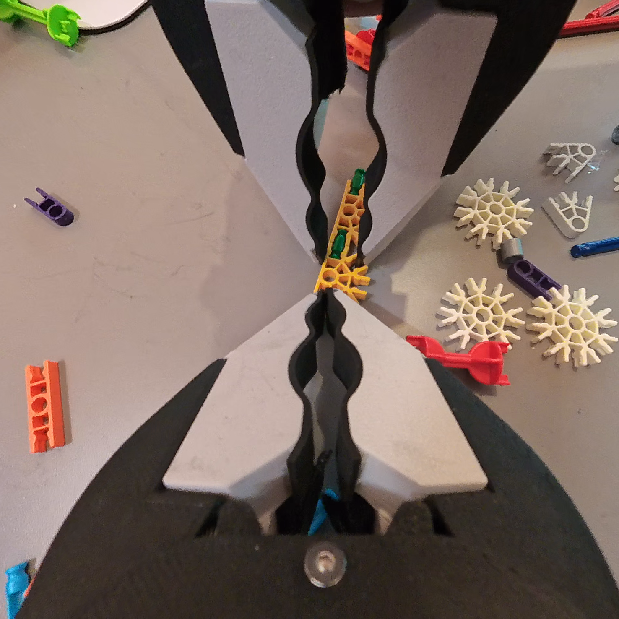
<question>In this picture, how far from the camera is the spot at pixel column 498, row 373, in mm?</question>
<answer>~131 millimetres</answer>
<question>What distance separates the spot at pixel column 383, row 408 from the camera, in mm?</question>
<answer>~77 millimetres</answer>
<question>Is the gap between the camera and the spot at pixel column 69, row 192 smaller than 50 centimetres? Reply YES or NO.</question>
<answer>YES</answer>
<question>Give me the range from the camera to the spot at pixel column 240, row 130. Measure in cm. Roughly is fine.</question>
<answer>~11 centimetres</answer>
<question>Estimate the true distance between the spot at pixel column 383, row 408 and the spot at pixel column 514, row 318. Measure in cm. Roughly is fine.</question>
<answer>~11 centimetres</answer>
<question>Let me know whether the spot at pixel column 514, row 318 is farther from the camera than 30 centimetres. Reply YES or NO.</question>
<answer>NO</answer>
